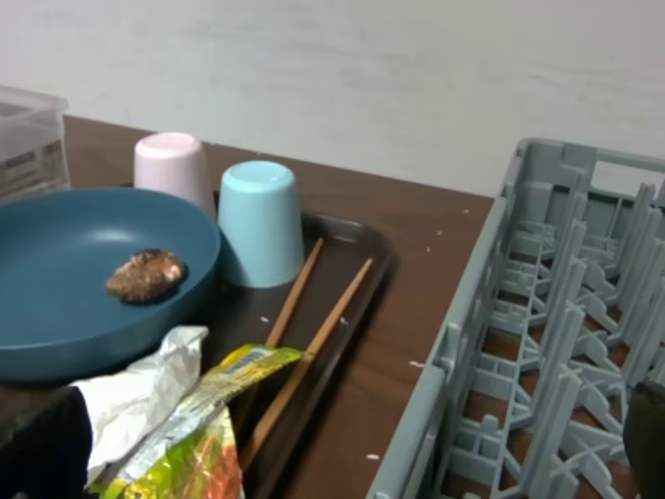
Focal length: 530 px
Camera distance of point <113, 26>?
About 684 mm.
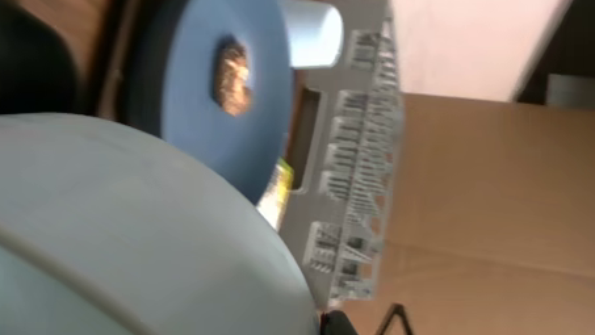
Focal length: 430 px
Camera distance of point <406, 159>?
About 1151 mm.
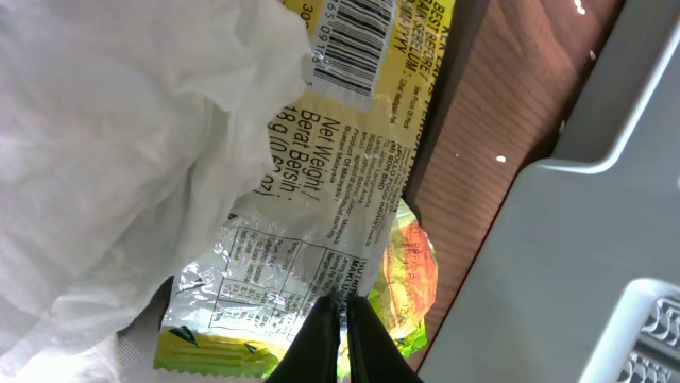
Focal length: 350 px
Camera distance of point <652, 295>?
About 122 mm.
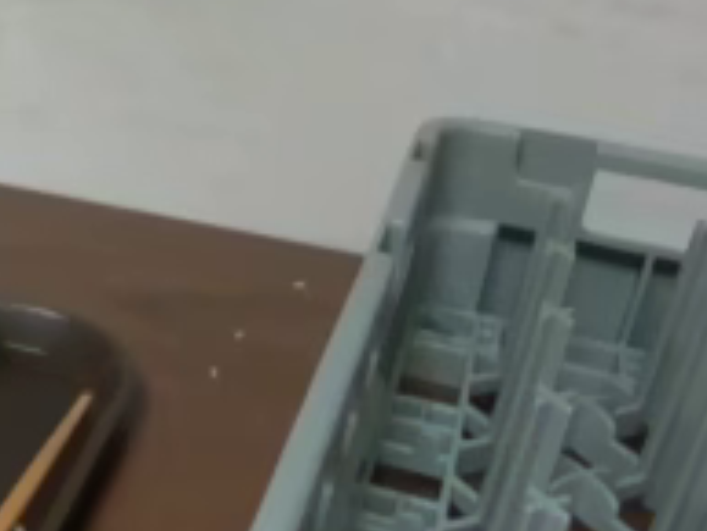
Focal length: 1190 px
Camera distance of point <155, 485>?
About 416 mm.
